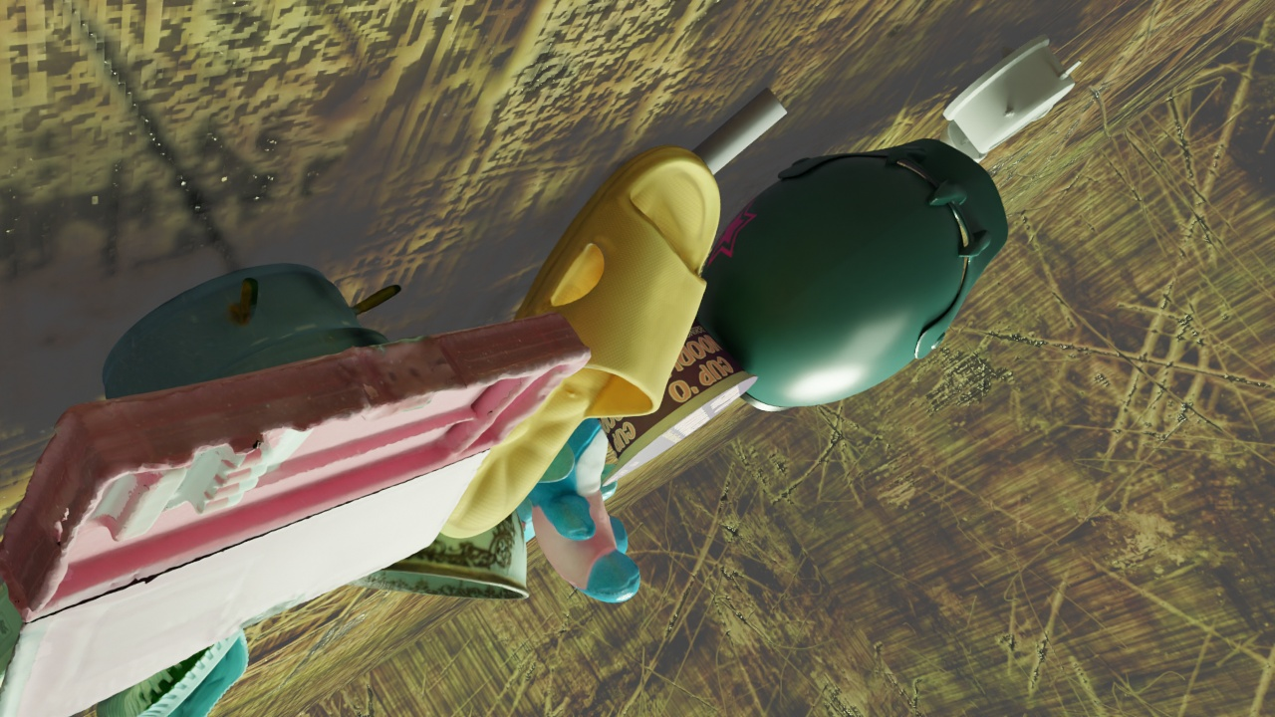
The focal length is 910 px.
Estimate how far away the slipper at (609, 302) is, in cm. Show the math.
Edges: (644, 153), (493, 527)
True size parallel to the image plane ≈ 23.2 cm
Size in pixels = sqrt((644 - 493)^2 + (527 - 153)^2) = 403 px
Distance from the camera = focal length * true size / size in pixels = 910 * 23.2 / 403 = 52.4 cm
